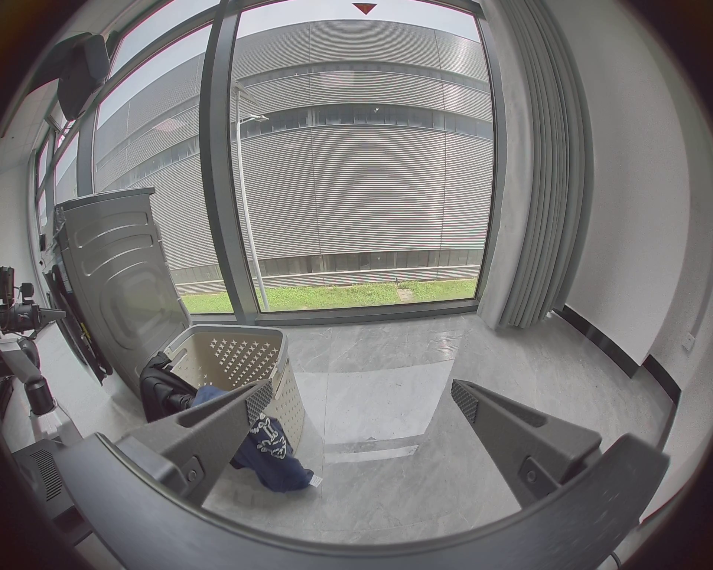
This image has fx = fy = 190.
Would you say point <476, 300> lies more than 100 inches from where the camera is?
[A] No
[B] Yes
[A]
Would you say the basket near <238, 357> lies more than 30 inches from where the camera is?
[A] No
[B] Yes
[A]
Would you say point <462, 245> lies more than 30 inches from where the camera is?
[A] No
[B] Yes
[B]
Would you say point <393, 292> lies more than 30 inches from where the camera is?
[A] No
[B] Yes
[B]
